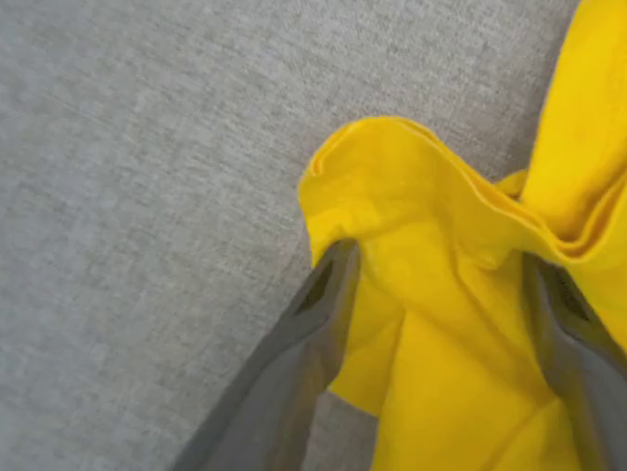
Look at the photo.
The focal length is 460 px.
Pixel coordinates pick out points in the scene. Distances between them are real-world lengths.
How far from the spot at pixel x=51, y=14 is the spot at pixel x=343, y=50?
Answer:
About 6.1 cm.
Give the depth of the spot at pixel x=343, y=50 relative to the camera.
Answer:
The camera is 9.8 cm from the spot at pixel x=343, y=50.
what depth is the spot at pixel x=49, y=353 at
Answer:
About 10.4 cm from the camera.
